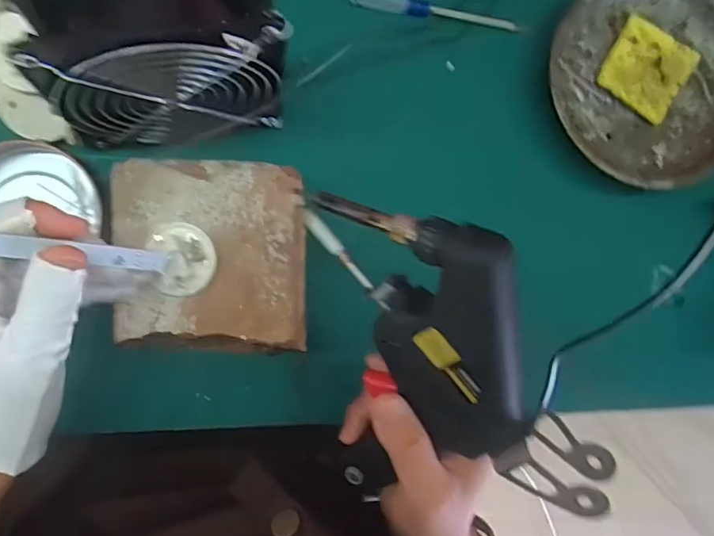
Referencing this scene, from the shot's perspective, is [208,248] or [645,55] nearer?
[208,248]

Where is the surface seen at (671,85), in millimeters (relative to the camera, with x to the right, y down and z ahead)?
(220, -128, 402)

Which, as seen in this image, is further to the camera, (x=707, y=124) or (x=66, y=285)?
(x=707, y=124)

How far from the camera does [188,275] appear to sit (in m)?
0.280

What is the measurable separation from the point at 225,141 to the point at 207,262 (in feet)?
0.375

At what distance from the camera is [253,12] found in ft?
0.841

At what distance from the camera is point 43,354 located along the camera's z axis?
22.0 cm

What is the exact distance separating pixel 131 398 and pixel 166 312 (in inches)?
2.67

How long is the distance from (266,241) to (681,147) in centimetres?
29.9

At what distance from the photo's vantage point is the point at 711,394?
1.531 feet

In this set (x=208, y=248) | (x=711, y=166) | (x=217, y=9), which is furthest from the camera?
(x=711, y=166)

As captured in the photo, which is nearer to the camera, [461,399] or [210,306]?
[461,399]

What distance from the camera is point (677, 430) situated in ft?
1.654

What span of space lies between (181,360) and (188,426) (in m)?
0.044

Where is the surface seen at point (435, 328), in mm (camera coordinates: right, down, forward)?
(34, 27, 240)

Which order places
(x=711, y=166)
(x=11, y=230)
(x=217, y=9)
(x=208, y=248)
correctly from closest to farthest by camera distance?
(x=11, y=230)
(x=217, y=9)
(x=208, y=248)
(x=711, y=166)

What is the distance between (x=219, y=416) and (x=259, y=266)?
110 mm

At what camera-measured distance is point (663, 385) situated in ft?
1.612

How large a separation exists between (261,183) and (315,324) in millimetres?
94

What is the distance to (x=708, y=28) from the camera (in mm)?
403

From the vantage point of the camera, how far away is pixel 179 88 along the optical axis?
0.277m

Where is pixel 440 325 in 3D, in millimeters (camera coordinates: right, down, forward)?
(36, 25, 239)

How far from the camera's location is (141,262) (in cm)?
25.3
